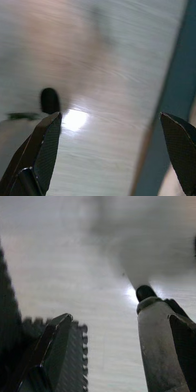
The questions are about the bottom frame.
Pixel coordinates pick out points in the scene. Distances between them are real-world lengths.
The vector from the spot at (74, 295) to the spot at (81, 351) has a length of 26.9 centimetres.
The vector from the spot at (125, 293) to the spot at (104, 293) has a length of 8.6 centimetres.
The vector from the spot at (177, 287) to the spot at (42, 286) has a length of 54.9 centimetres.
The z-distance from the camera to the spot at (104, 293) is 68.0 centimetres.
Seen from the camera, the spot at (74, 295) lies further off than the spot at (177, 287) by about 10.8 centimetres.
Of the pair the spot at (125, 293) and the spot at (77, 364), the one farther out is the spot at (77, 364).
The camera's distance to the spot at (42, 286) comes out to 73.0 centimetres.
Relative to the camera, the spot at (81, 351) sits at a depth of 77.2 centimetres.
